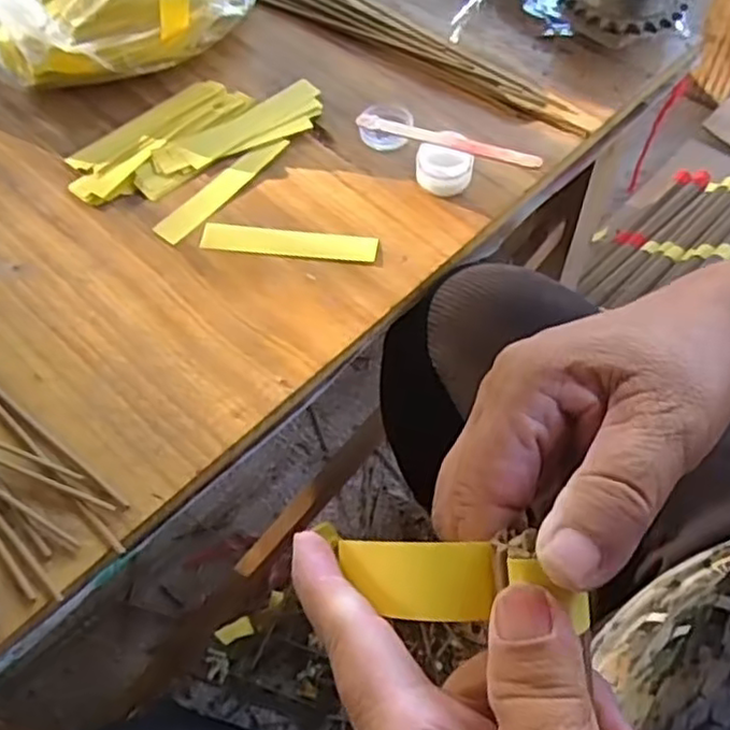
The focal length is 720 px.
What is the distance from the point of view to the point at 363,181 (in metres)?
0.483

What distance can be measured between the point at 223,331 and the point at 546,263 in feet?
1.264

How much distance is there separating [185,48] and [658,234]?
0.638m

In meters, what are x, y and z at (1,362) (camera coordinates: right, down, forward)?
(-0.210, -0.001, 0.419)

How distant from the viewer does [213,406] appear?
0.402m

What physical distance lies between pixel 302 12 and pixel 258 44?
0.163ft

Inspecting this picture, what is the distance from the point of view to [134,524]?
0.370 metres

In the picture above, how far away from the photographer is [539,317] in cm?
42.1

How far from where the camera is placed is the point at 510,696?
16.3cm

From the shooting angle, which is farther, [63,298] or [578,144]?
[578,144]

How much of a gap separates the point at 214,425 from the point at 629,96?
376mm

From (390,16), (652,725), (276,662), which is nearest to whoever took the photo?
(652,725)

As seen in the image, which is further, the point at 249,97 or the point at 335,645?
the point at 249,97

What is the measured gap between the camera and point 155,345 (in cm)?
42.3

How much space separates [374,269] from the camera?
0.447 metres

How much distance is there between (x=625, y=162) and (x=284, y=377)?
2.598 ft

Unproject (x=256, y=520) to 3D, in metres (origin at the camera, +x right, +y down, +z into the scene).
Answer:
(-0.123, 0.177, 0.814)

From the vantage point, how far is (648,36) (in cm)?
52.1

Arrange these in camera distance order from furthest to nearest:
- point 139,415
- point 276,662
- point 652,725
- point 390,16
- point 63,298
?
point 276,662, point 390,16, point 63,298, point 139,415, point 652,725

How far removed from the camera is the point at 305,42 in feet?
1.809

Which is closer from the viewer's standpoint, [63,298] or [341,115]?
[63,298]

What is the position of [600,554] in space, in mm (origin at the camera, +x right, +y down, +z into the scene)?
(56, 45, 169)

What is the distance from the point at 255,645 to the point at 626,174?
793 millimetres
